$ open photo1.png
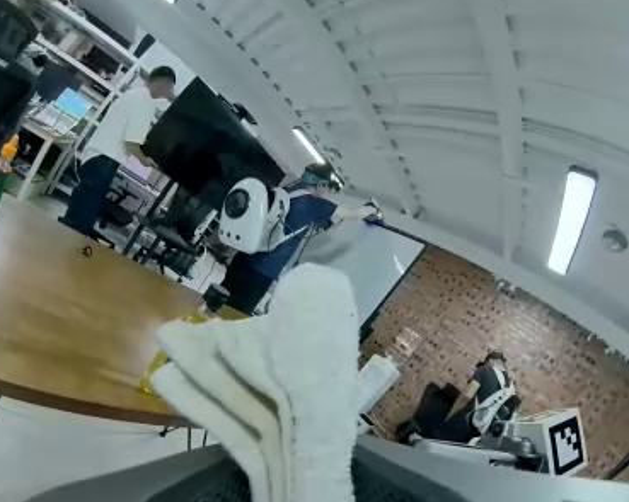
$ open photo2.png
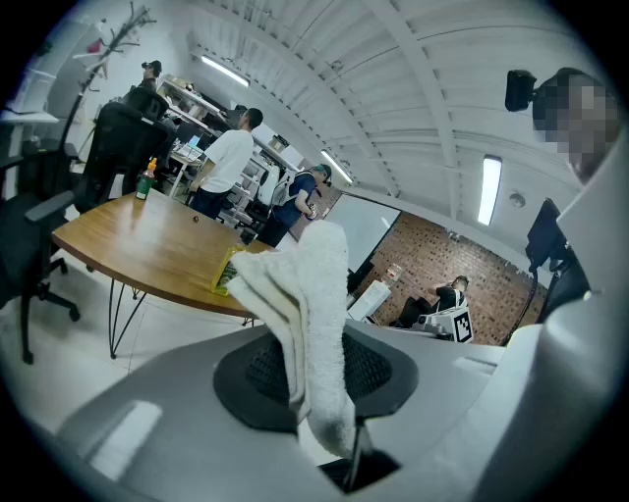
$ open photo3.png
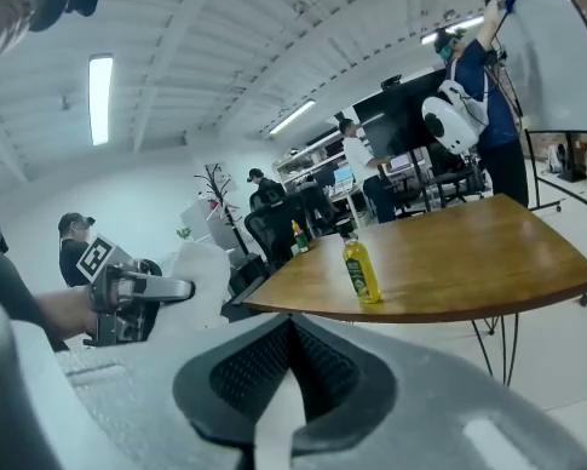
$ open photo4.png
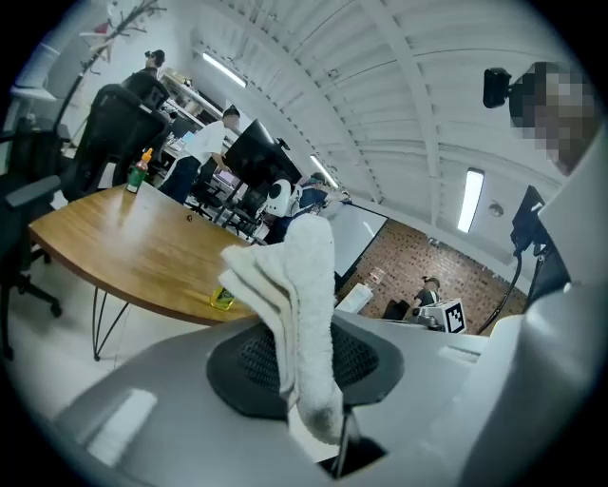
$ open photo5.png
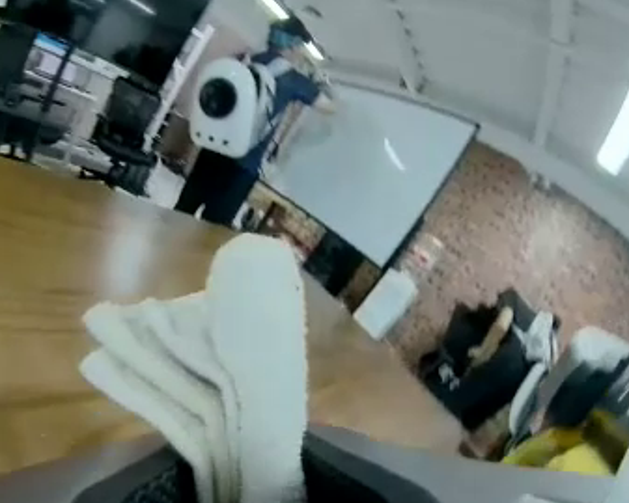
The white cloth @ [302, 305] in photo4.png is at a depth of 0.09 metres.
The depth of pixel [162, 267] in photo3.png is 1.82 metres.
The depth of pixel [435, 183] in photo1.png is 3.19 metres.
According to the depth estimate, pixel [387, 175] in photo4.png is 2.63 metres from the camera.
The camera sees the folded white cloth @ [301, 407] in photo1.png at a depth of 0.08 metres.
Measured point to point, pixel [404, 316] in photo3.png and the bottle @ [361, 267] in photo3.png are 0.14 metres apart.
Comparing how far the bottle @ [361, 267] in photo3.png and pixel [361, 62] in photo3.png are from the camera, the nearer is the bottle @ [361, 267] in photo3.png.
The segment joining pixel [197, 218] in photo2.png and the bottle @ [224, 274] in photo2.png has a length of 0.48 metres.
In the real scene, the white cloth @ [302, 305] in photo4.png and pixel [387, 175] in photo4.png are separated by 3.41 metres, point to point.
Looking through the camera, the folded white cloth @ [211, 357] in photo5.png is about 0.08 metres away.
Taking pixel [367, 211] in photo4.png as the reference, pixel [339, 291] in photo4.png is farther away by 1.28 metres.
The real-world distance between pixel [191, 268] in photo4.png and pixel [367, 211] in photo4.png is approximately 1.88 metres.
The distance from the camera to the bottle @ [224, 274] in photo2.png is 0.35 metres.
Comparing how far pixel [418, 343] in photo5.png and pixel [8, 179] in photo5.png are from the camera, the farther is pixel [418, 343] in photo5.png.
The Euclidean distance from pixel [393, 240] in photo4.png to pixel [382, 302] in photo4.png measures 1.35 metres.
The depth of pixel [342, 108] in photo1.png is 3.20 metres.
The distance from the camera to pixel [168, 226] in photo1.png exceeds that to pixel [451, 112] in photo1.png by 0.72 metres.
